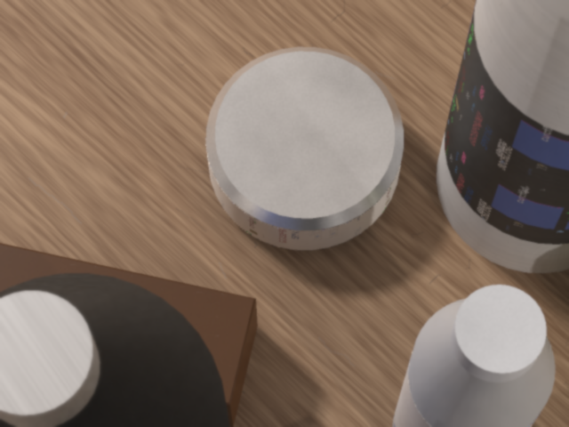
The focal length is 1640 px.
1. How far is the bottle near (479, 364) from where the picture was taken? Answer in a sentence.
The depth is 54 cm.
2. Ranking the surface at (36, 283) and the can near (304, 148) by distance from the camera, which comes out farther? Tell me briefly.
The can near (304, 148), I'd say.
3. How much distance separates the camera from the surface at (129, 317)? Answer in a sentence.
The surface at (129, 317) sits about 44 cm away.
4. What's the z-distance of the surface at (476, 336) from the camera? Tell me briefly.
Somewhere near 54 cm.
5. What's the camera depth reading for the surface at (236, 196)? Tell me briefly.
Roughly 69 cm from the viewpoint.
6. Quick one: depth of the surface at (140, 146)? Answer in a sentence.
It's roughly 74 cm from the lens.
